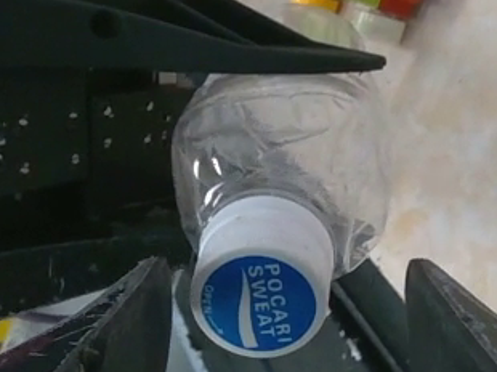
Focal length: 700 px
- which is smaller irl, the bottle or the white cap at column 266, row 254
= white cap
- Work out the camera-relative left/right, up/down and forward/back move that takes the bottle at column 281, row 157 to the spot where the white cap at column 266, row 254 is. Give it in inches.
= 0.1 left, 0.8 down and 1.6 back
